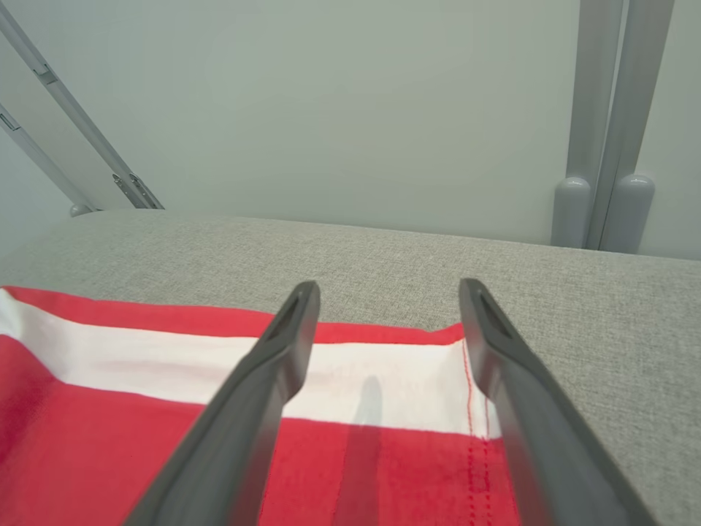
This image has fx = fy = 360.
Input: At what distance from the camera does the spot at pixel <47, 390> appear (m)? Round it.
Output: Maybe 0.19 m.
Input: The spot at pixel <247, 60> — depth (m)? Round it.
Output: Its depth is about 0.52 m.
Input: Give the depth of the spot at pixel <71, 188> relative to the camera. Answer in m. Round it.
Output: The camera is 0.86 m from the spot at pixel <71, 188>.
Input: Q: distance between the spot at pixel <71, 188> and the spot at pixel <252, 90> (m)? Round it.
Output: About 0.58 m apart.
